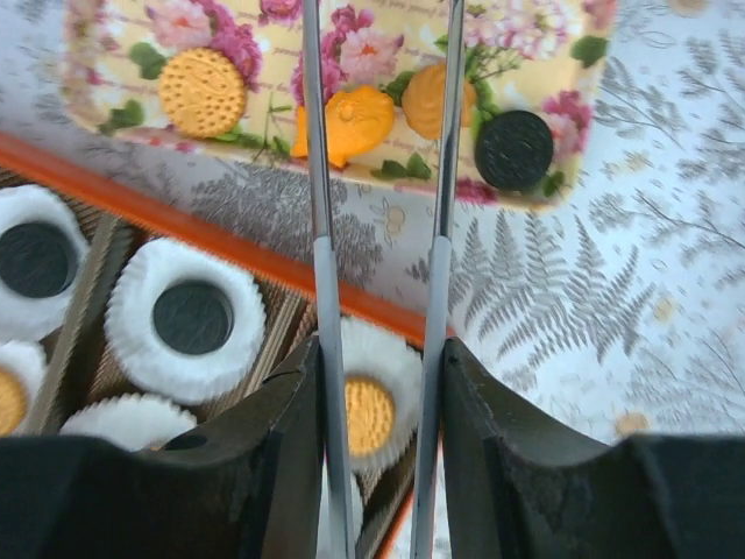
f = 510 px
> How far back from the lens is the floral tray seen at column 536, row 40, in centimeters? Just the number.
29.0
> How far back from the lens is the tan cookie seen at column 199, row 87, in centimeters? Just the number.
28.0
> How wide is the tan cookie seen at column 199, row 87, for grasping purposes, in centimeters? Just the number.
4.8
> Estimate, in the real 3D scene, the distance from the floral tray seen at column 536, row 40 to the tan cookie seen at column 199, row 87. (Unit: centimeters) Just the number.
19.4
